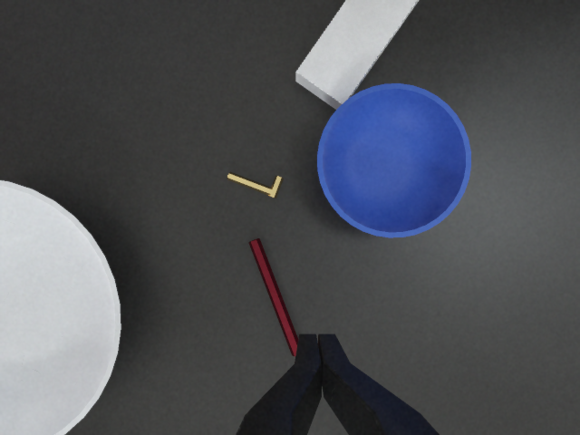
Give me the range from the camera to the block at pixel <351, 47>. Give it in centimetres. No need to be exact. Depth: 23 centimeters.
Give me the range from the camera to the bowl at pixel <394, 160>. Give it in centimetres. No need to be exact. Depth: 24 centimeters.
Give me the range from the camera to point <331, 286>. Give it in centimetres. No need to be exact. Depth: 25 centimeters.
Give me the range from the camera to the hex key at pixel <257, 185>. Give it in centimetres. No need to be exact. Depth: 24 centimeters.
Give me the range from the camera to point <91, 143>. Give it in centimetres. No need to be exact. Depth: 24 centimeters.
